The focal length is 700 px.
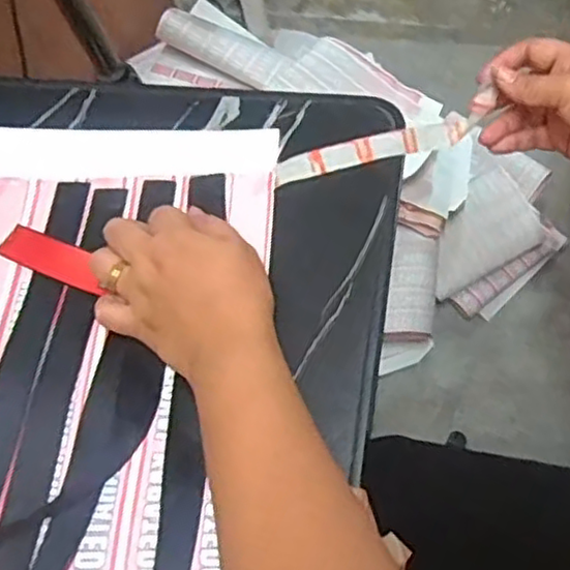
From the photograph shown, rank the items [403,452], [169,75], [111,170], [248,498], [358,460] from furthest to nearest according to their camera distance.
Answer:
[169,75]
[403,452]
[111,170]
[358,460]
[248,498]

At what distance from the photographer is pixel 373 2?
1482mm

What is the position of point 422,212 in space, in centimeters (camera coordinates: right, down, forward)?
(21.6, -11.3, 106.7)

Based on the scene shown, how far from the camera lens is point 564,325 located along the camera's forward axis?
1094 mm

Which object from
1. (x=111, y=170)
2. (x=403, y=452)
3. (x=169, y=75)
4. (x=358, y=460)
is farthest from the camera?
(x=169, y=75)

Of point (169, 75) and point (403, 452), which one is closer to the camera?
point (403, 452)

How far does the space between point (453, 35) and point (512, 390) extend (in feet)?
2.50

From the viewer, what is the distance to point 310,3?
1548mm

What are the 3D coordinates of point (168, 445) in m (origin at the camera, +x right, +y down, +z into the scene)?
(-0.065, 0.093, 0.430)

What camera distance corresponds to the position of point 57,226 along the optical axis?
51.4 cm

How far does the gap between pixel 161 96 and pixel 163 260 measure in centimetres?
18.5

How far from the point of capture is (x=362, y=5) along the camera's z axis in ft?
4.83

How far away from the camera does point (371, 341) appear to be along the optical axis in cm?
44.7

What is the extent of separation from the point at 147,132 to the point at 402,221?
0.62 metres

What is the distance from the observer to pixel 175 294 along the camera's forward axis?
42.4 centimetres

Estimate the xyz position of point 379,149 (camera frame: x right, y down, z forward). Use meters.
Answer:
(0.068, -0.096, 0.489)

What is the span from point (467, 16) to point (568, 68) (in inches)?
42.89

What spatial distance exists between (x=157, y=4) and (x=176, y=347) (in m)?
1.01

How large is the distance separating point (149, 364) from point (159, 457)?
0.194ft

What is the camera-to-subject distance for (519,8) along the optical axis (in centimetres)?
139.0

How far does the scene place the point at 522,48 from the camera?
0.46 m

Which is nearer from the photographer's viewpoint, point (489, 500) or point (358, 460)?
point (358, 460)

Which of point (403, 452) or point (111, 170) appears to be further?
point (403, 452)
